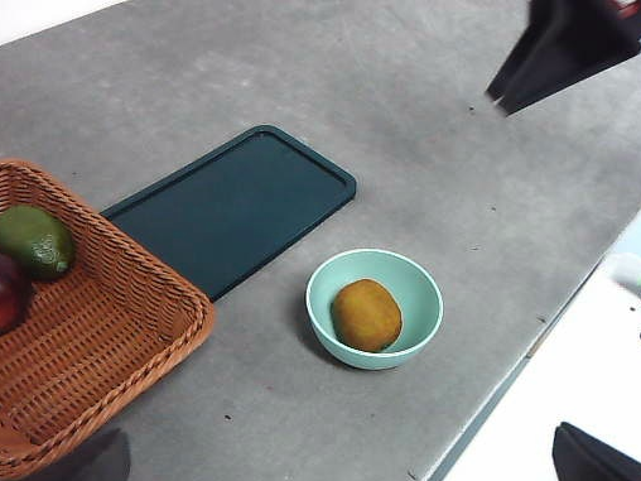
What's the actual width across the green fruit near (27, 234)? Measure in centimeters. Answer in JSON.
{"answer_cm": 5.0}

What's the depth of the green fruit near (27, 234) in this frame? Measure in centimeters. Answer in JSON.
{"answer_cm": 49.3}

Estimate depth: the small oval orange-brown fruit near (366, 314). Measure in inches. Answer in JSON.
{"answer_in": 19.8}

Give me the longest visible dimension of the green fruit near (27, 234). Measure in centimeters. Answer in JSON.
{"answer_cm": 7.2}

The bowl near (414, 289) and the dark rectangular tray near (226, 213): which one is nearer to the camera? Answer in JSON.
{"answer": "bowl"}

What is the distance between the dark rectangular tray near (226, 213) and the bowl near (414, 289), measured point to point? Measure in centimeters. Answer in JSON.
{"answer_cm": 22.6}

